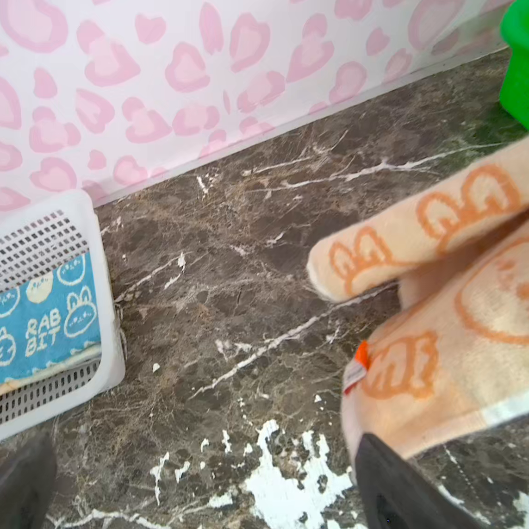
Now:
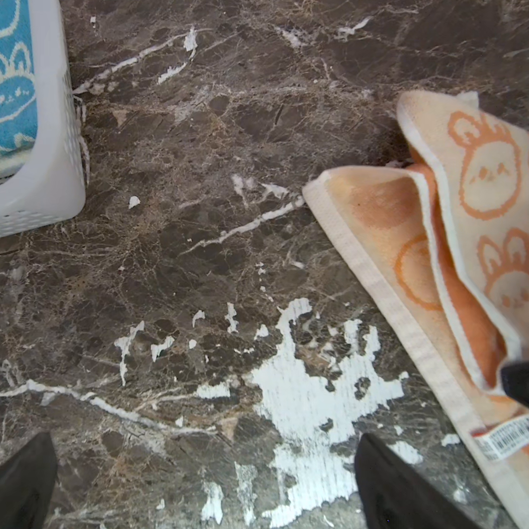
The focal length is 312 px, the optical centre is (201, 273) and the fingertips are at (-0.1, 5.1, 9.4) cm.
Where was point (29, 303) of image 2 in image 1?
[92, 449]
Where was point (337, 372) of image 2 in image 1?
[303, 473]
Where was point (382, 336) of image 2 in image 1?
[329, 441]
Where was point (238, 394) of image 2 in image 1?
[237, 500]
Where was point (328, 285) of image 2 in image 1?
[286, 408]
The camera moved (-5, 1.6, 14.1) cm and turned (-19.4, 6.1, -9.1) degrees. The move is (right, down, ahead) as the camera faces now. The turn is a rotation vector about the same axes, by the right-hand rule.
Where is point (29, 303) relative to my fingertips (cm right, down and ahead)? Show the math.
Same point in image 1: (92, 449)
Lens distortion: small
Without the rotation = (92, 449) rotated by (19.4, -6.1, 9.1) degrees = (51, 313)
Disparity in x = 51 − 29 = 22 px
Pixels from centre = 51 − 201 = -150 px
Depth = (focal length × move right − pixels from centre × move ahead) ÷ disparity = (312 × (-5) − (-150) × 14.1) ÷ 22 = (-1560 − (-2115)) ÷ 22 = 555 ÷ 22 = 25.2 cm
Right of the camera ≈ -13.8 cm
Down from the camera ≈ 2.3 cm
From the fingertips = (right, down, depth) − fingertips = (-13.8, 2.3, 25.2) − (-0.1, 5.1, 9.4) = (-13.7, -2.8, 15.8) cm
If I closed now, would that point be between the fingertips? no
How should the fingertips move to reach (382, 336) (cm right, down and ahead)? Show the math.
Same point in image 1: (329, 441)
Lens distortion: small
Without the rotation = (329, 441) rotated by (19.4, -6.1, 9.1) degrees = (263, 332)
Disparity in x = 263 − 382 = -119 px
Pixels from centre = 263 − 201 = 62 px
Depth = (focal length × move right − pixels from centre × move ahead) ÷ disparity = (312 × (-5) − 62 × 14.1) ÷ (-119) = (-1560 − 874.2) ÷ (-119) = -2434.2 ÷ (-119) = 20.5 cm
Right of the camera ≈ 12.0 cm
Down from the camera ≈ 3.9 cm
From the fingertips = (right, down, depth) − fingertips = (12.0, 3.9, 20.5) − (-0.1, 5.1, 9.4) = (12.1, -1.2, 11.1) cm
If I closed now, would that point be between the fingertips? no
